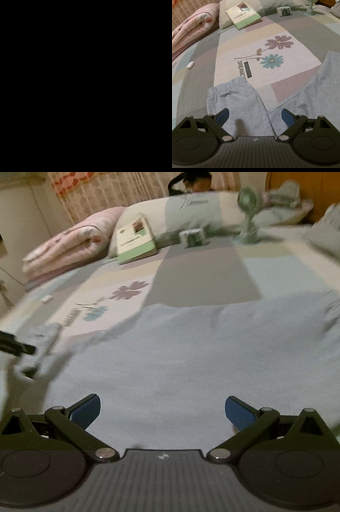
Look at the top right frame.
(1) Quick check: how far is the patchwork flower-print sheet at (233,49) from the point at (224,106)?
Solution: 26.6 cm
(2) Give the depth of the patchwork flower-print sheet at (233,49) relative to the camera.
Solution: 39.8 cm
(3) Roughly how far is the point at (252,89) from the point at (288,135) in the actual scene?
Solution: 19.6 cm
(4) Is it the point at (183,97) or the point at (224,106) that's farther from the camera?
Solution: The point at (183,97)
